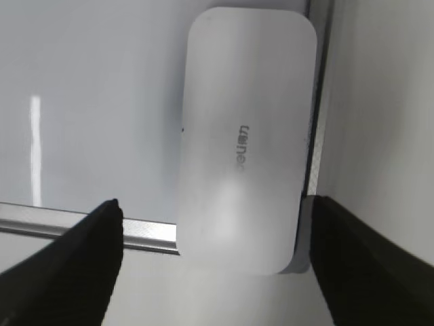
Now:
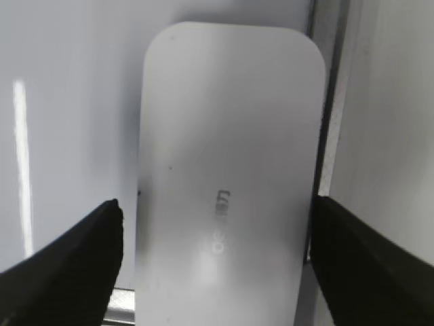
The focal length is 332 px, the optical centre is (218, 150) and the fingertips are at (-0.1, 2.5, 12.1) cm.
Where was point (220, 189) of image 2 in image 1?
[241, 125]
